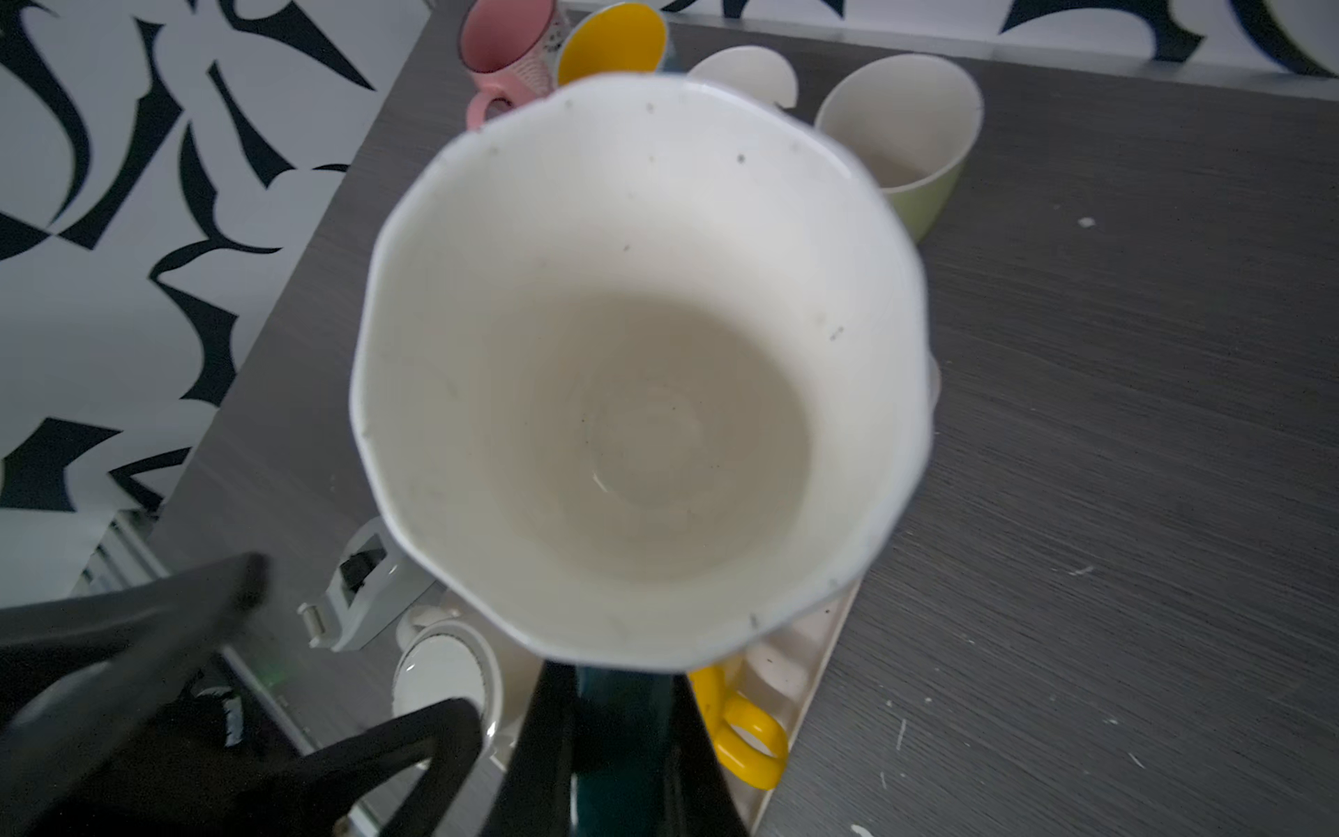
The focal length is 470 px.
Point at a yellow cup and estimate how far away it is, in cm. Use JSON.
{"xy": [621, 39], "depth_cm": 34.0}
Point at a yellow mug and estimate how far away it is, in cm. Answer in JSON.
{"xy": [727, 710], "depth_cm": 24.0}
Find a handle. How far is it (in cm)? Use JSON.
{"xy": [485, 97], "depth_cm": 35.7}
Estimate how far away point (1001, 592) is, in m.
0.280
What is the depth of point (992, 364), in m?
0.310
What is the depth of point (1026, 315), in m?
0.310
